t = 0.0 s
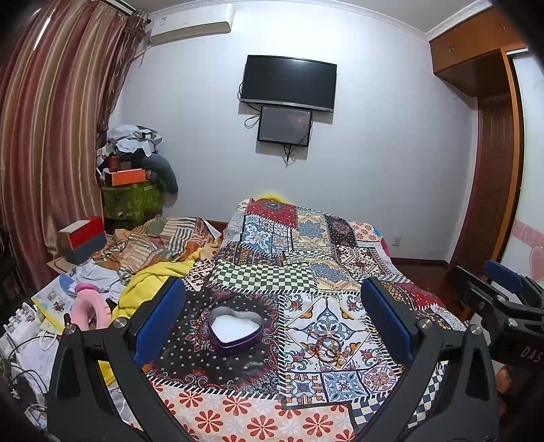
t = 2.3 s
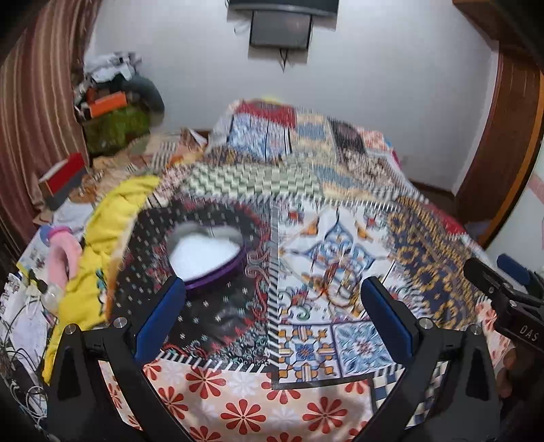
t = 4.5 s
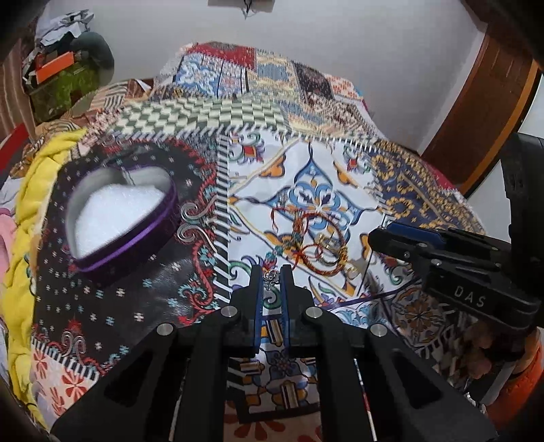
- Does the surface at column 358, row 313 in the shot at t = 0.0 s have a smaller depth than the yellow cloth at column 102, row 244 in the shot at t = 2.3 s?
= No.
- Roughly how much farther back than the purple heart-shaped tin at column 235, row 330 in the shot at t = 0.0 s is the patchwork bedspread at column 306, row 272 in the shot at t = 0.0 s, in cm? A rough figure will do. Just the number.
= 22
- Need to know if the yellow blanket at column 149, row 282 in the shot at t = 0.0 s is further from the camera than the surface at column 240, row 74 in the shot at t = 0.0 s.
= No.
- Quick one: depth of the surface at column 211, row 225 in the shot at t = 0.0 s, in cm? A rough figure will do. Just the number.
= 119
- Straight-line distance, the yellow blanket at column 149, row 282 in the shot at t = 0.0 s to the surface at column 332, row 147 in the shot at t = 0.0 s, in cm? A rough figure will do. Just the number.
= 156
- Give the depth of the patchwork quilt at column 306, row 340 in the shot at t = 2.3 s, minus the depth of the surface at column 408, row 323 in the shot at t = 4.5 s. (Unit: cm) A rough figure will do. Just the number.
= 4
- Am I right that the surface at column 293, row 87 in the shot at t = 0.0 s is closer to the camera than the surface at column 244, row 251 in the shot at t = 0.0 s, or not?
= No.
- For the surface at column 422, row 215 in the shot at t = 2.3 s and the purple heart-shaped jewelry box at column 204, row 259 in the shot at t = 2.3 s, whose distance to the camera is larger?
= surface at column 422, row 215 in the shot at t = 2.3 s
